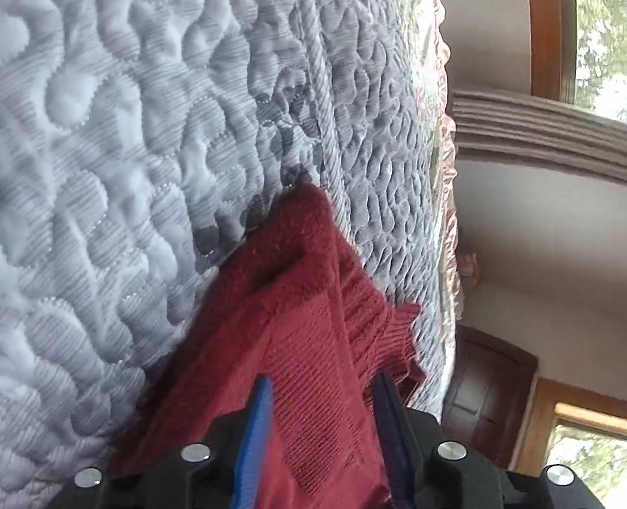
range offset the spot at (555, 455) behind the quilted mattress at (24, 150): 1.3 m
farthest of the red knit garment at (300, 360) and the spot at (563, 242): the spot at (563, 242)
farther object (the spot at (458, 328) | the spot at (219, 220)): the spot at (458, 328)
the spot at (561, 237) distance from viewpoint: 1.6 m
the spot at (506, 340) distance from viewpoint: 1.8 m
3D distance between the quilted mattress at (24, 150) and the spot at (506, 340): 2.2 m
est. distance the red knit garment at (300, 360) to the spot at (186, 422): 0.1 m
